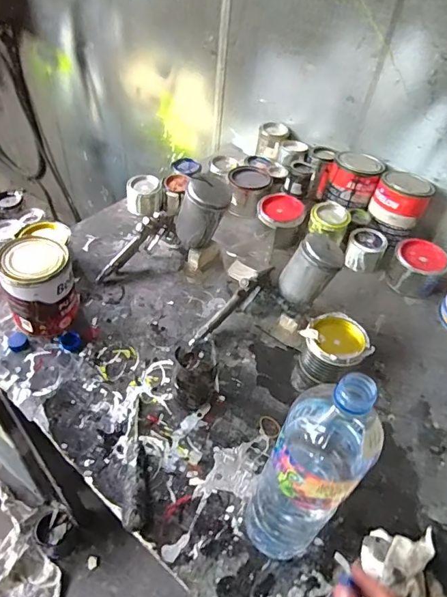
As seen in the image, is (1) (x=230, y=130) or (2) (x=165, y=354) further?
(1) (x=230, y=130)

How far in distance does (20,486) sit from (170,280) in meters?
1.105

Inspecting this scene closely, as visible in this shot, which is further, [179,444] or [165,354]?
[165,354]

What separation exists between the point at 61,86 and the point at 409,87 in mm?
1227

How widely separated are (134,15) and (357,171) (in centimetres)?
76.9

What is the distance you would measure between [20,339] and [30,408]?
132mm

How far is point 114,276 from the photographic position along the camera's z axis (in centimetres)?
84.8

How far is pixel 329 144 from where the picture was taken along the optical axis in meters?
1.051

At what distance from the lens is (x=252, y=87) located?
3.668ft

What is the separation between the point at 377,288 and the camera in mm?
895

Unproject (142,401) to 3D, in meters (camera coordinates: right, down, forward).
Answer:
(-0.125, 0.160, 0.678)

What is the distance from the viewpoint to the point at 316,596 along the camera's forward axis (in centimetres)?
52.4

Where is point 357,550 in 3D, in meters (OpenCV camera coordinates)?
(0.172, 0.323, 0.566)

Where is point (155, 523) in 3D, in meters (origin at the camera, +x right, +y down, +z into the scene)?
(-0.087, 0.286, 0.554)

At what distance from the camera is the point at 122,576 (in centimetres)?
129.3

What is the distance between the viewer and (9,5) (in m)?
1.561

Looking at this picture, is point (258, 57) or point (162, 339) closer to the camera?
point (162, 339)

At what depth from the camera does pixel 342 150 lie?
3.392 ft

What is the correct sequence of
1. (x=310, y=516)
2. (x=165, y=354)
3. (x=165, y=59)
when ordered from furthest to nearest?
(x=165, y=59), (x=165, y=354), (x=310, y=516)

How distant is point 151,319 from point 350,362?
1.142 ft

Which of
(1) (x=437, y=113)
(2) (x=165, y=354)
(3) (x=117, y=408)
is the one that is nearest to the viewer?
(3) (x=117, y=408)

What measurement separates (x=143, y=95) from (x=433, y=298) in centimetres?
101.5

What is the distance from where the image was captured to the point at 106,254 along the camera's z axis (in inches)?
35.24
